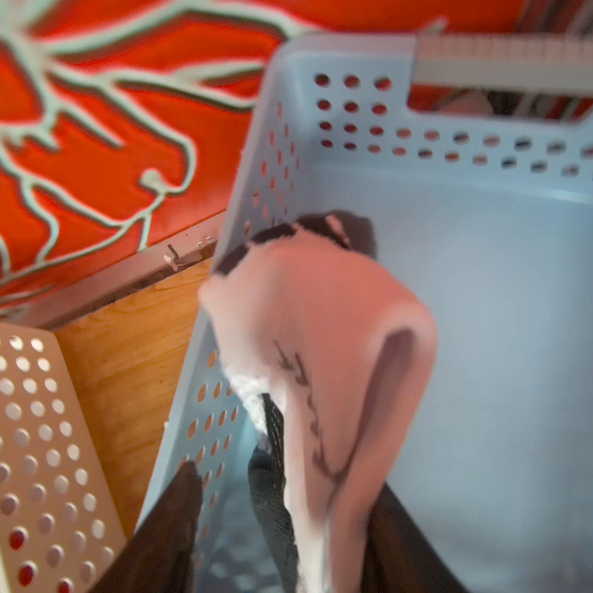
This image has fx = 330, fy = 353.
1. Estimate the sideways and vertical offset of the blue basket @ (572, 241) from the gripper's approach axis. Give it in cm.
right: 16.2 centimetres / up: 2.7 centimetres
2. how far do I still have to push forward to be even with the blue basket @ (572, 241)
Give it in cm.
around 11.4 centimetres
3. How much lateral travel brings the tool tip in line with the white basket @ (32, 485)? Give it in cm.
left: 12.8 centimetres
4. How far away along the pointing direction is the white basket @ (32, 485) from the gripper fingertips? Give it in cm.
around 4.8 centimetres
